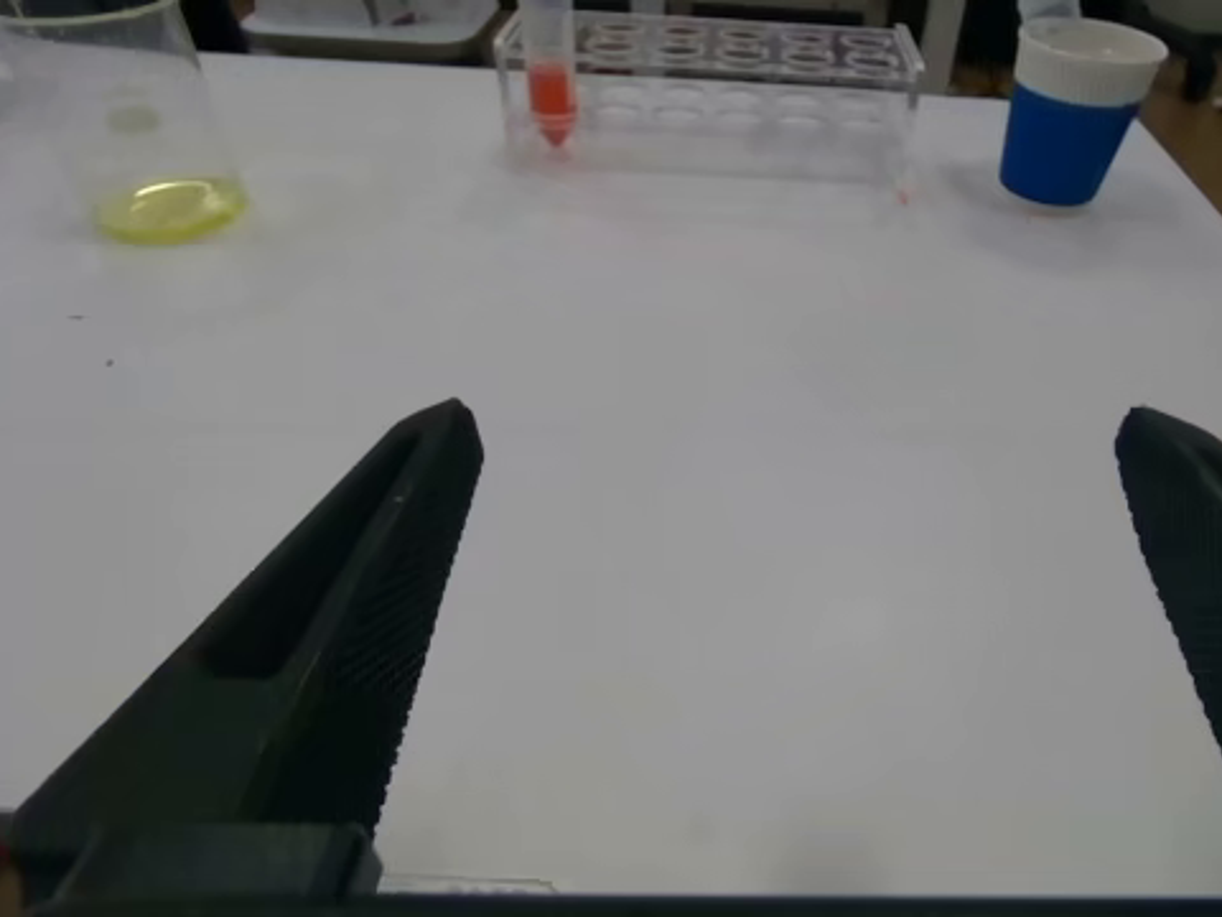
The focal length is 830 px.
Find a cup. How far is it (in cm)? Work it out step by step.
Position in the image: (1085, 59)
Edges: (1012, 104), (1130, 120)
Size in the image = √((1130 - 1012)² + (120 - 104)²) = 119 px
Actual size ≈ 6.4 cm
Depth = focal length × actual size / size in the image = 830 × 6.4 / 119 = 44.6 cm
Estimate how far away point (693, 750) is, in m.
0.240
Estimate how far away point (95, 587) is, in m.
0.269
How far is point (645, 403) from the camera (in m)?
0.350
